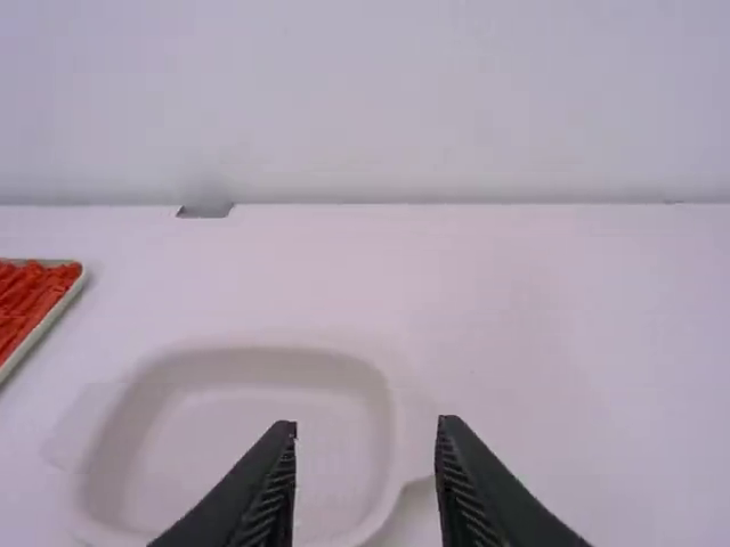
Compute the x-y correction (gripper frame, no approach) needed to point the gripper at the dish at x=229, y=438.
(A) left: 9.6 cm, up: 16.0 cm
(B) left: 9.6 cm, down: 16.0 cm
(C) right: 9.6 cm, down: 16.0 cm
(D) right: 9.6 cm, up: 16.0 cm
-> B
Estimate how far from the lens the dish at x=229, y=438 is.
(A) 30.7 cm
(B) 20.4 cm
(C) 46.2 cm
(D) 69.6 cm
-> A
